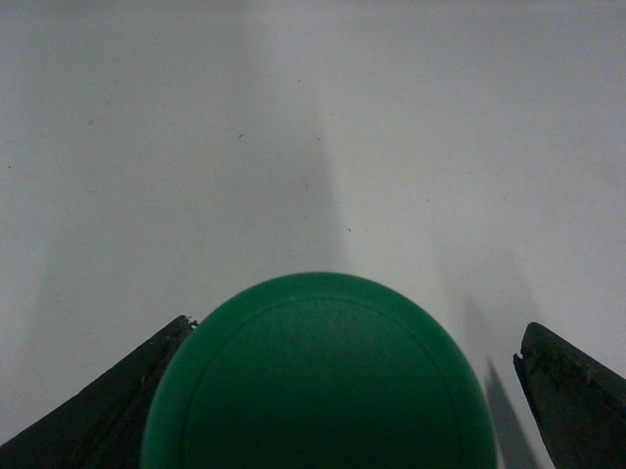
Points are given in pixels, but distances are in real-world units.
| measured distance the spot at column 233, row 60 to the spot at column 128, row 425 | 15.3cm |
| the spot at column 322, row 420 depth estimate | 5.9cm |
| depth to the spot at column 233, row 60 | 17.3cm |
| the spot at column 590, row 180 depth value | 15.2cm |
| the spot at column 128, row 425 depth (from camera) | 7.1cm |
| depth to the spot at column 523, row 296 | 12.6cm |
| the spot at column 502, row 18 distance from viewpoint | 20.0cm |
